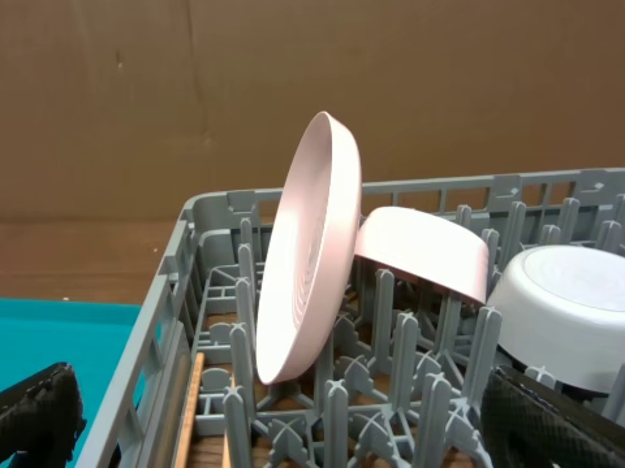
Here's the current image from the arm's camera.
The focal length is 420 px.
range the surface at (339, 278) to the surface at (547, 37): 47.7 centimeters
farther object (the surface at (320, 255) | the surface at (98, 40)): The surface at (98, 40)
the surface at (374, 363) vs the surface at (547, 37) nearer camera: The surface at (374, 363)
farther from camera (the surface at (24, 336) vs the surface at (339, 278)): The surface at (24, 336)
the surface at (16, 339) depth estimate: 38.1 centimeters
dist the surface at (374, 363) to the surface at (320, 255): 16.9 centimeters
